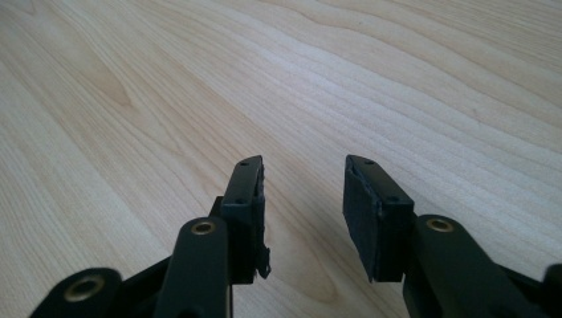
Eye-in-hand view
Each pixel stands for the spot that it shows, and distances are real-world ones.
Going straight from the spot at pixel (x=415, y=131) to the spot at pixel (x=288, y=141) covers 2.3 inches.
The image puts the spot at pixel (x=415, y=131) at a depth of 5.2 inches.
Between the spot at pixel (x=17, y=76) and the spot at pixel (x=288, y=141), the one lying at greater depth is the spot at pixel (x=17, y=76).
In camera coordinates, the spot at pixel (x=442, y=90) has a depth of 5.4 inches.
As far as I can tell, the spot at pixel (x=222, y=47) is 6.9 inches from the camera.
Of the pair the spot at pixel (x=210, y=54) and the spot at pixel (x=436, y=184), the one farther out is the spot at pixel (x=210, y=54).
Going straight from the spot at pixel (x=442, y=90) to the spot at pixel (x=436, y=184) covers 1.9 inches.
